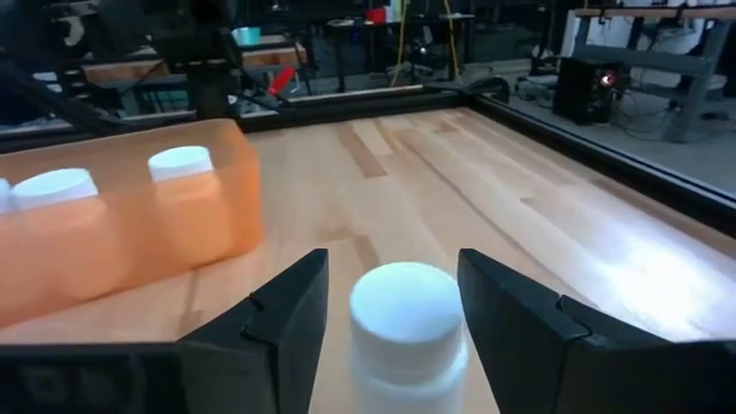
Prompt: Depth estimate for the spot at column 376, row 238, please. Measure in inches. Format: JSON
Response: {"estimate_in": 10.6}

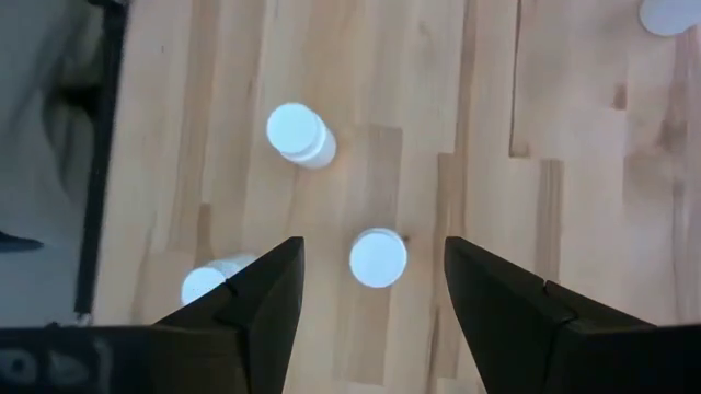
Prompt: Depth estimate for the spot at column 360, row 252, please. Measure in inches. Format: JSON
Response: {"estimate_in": 9.3}

